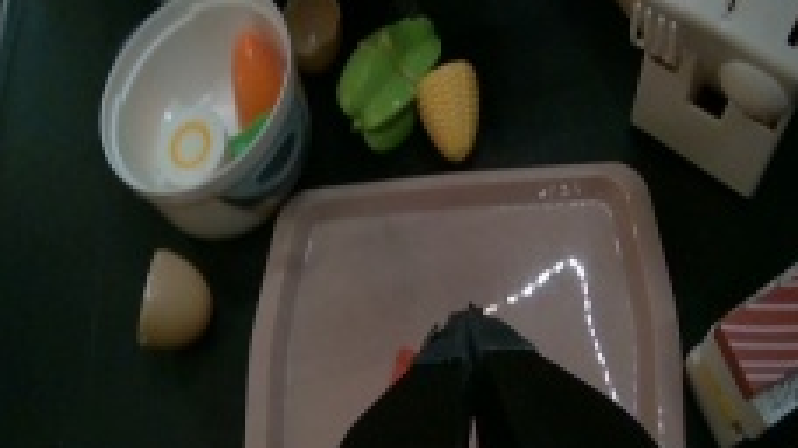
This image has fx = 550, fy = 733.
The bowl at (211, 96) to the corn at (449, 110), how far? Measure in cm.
Measured point to point, the bowl at (211, 96) and the corn at (449, 110) are 16.0 cm apart.
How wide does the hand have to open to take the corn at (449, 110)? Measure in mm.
The true width of the corn at (449, 110) is 34 mm.
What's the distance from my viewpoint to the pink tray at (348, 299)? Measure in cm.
Measured from the camera, the pink tray at (348, 299) is 30.6 cm away.
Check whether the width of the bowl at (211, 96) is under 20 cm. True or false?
True
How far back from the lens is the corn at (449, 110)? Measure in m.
Relative to the camera, the corn at (449, 110) sits at a depth of 0.312 m.
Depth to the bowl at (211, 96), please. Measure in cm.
The bowl at (211, 96) is at a depth of 35.4 cm.
